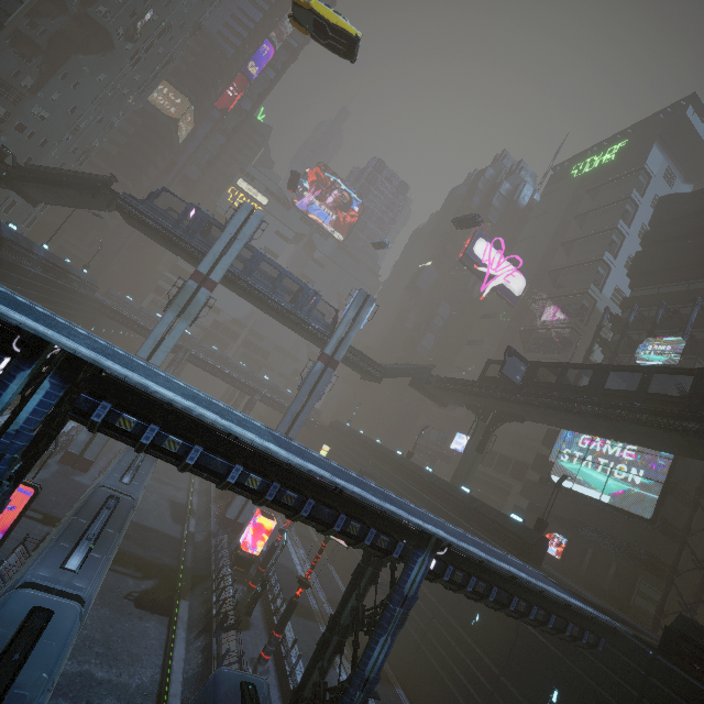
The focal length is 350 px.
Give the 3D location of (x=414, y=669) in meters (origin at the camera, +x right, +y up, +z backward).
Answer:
(4.43, -22.61, -25.08)

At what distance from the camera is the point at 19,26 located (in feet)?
145

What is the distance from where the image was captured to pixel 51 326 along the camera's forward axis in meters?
9.98

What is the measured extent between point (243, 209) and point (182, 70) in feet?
226

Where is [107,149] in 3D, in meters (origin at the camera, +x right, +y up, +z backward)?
(-49.37, 40.94, -71.00)

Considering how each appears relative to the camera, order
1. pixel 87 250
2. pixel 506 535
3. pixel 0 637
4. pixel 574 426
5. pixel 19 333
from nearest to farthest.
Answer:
1. pixel 19 333
2. pixel 0 637
3. pixel 506 535
4. pixel 574 426
5. pixel 87 250

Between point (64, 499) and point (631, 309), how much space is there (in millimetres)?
52598

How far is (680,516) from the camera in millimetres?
27750

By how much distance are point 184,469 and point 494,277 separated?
5921 cm

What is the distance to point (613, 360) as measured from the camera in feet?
116

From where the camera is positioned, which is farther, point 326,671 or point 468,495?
point 468,495

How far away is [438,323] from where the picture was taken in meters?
78.1

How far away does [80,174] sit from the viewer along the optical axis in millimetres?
29766

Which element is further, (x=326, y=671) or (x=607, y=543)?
(x=607, y=543)

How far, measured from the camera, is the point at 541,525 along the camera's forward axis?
25797 mm

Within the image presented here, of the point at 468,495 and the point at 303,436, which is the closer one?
the point at 468,495

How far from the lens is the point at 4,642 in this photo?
10484 mm

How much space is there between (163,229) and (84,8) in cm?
4214

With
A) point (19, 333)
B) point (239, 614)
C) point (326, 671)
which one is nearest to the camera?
point (19, 333)

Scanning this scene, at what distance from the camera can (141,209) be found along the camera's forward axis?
101ft

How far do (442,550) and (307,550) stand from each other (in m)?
30.2

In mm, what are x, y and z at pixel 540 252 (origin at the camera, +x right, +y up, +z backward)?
(34635, 18277, -64625)

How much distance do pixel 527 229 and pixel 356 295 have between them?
53345 millimetres
